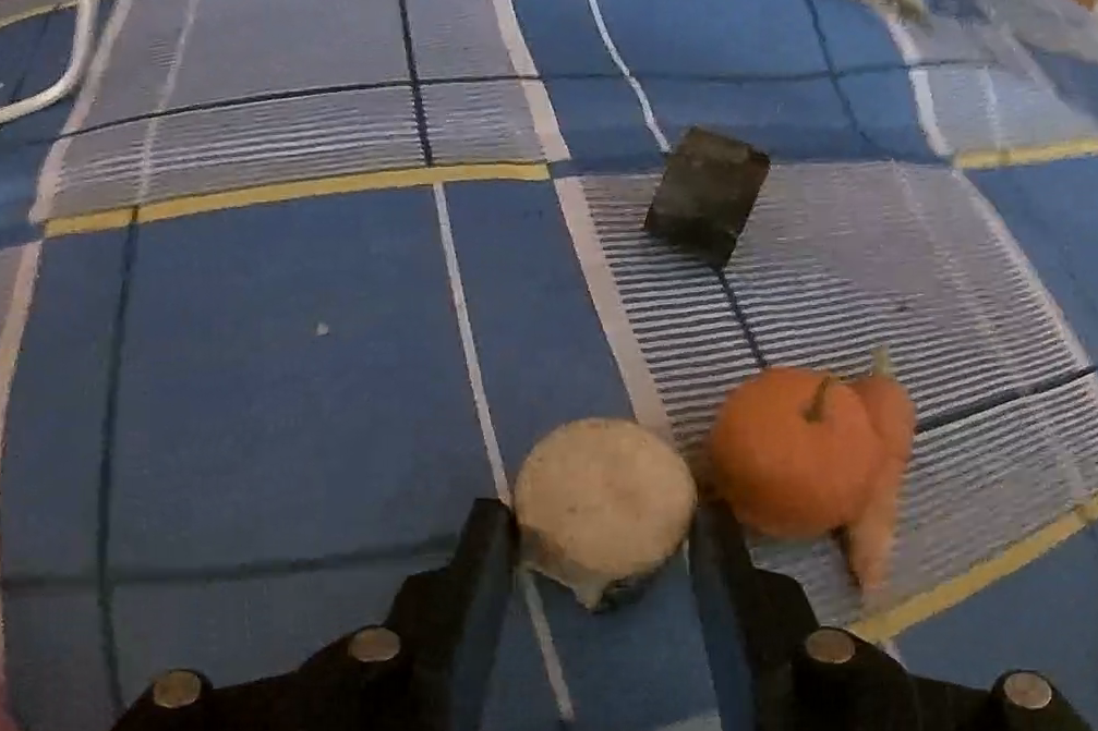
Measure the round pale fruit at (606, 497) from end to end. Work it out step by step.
Actual span ≈ 3.6 cm
Edges: (548, 577), (655, 431)
Apparent span = √((655 - 548)² + (577 - 431)²) = 181 px
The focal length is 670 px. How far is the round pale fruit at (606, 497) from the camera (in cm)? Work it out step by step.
Depth = focal length × actual span / apparent span = 670 × 3.6 / 181 = 13.3 cm
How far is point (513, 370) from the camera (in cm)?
16.7
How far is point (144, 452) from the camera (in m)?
0.13
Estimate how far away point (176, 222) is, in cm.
16.8
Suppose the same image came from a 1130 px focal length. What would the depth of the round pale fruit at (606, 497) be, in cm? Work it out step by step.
Depth = focal length × actual span / apparent span = 1130 × 3.6 / 181 = 22.5 cm
